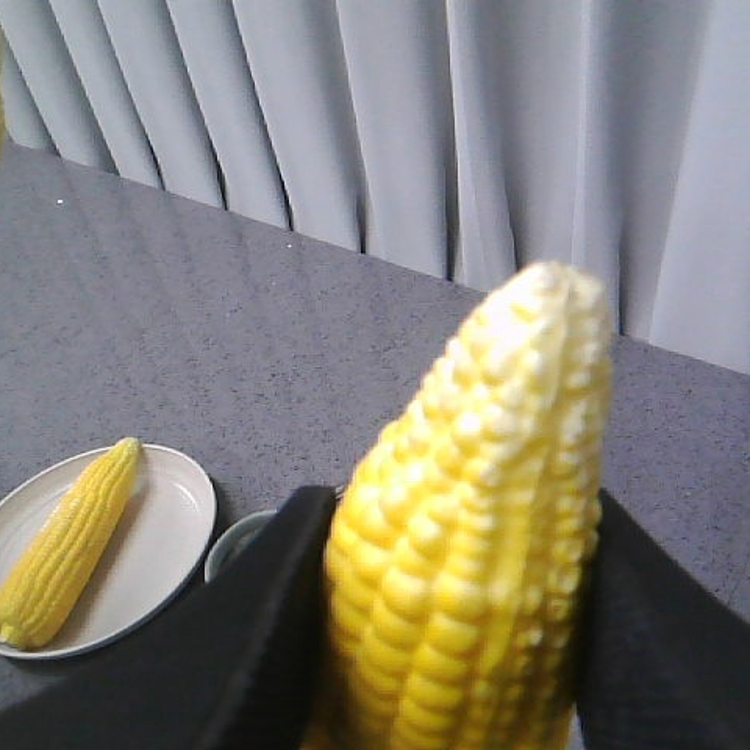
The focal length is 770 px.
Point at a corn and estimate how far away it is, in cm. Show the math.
Position in the image: (36, 597)
Edges: (9, 644), (127, 438)
Apparent span = √((127 - 9)² + (644 - 438)²) = 237 px
Actual span ≈ 18.6 cm
Distance from the camera = focal length × actual span / apparent span = 770 × 18.6 / 237 = 60.4 cm
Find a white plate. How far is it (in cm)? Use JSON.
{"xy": [158, 546], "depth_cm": 63.1}
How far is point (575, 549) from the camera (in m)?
0.10
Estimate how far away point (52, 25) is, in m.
1.01
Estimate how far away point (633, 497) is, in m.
0.63
